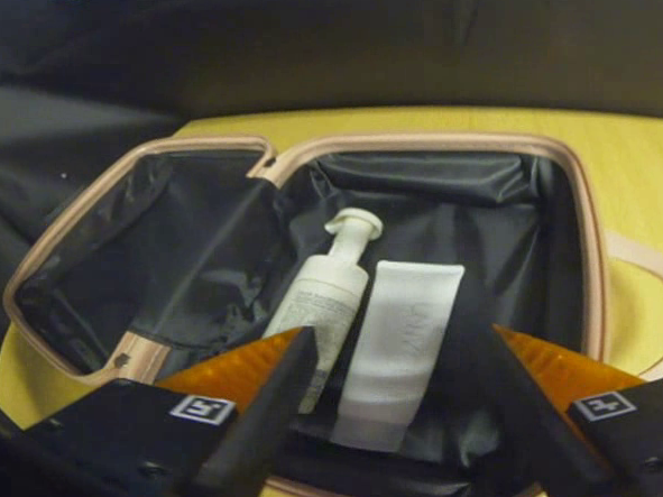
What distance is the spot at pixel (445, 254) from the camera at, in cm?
23.9cm from the camera.
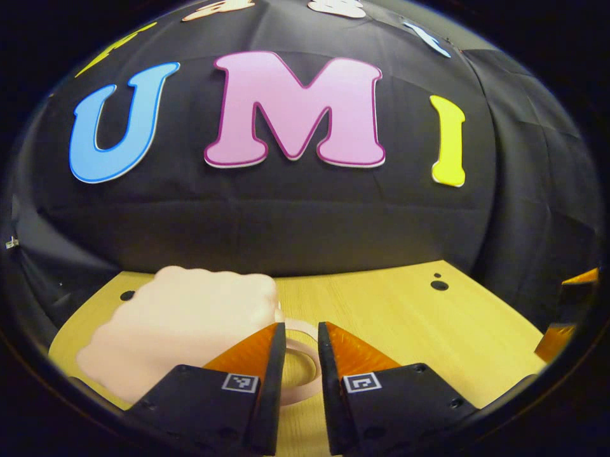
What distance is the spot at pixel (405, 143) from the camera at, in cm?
38.4cm from the camera.
